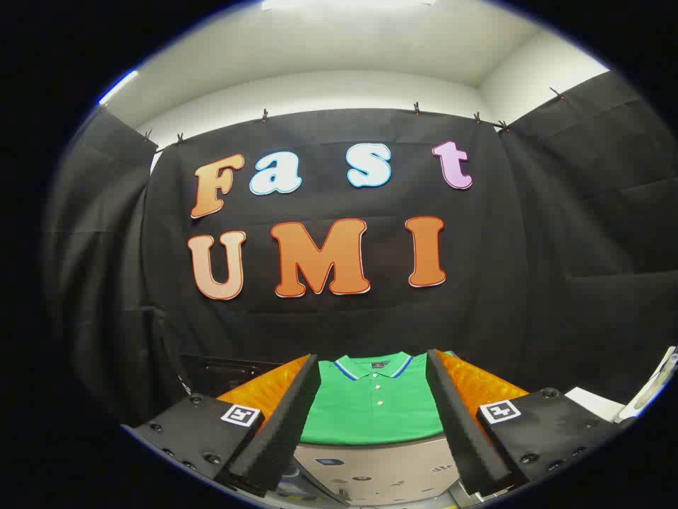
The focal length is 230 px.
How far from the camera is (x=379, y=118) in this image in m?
0.993

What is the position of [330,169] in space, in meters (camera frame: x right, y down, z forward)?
(-0.051, -0.434, 0.953)

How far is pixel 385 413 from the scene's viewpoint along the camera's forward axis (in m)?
0.297

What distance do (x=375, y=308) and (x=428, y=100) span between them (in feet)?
4.942

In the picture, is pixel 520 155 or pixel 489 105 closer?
pixel 520 155

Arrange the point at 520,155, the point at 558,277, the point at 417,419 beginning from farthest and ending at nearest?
the point at 520,155 > the point at 558,277 > the point at 417,419

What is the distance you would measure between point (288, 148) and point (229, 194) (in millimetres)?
370

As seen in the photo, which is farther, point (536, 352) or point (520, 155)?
point (520, 155)

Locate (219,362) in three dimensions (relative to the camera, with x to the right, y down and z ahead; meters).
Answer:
(-0.372, 0.355, 0.529)

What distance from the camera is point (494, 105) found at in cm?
102.1

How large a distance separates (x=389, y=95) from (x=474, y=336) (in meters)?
1.659

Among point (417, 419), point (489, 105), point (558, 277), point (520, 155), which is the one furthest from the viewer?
point (489, 105)

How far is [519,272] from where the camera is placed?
86.0cm

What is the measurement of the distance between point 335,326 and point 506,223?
997mm

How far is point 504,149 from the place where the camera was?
3.174 feet

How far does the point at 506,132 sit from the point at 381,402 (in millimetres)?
1680

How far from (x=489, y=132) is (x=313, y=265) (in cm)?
137.4

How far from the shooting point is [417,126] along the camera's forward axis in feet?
3.241

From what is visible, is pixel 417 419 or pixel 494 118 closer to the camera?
pixel 417 419

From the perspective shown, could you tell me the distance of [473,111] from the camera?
3.483 feet

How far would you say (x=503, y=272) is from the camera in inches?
34.07

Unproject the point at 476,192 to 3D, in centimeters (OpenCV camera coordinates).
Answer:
(65.7, -35.6, 92.6)

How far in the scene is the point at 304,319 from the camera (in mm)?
883
